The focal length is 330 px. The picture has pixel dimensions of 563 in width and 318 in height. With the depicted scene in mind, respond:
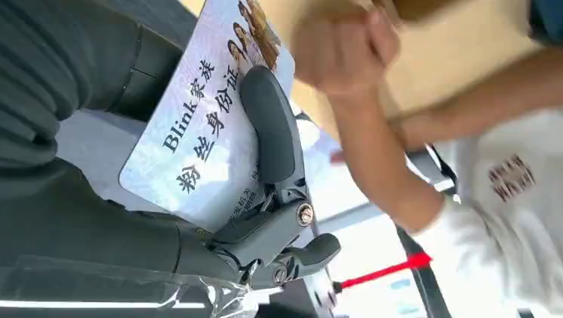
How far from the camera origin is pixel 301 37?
32.8 cm

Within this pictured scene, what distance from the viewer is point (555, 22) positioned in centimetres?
35.3

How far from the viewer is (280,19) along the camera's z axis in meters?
0.319

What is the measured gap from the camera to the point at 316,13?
1.056 ft

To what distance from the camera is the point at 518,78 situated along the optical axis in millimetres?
459
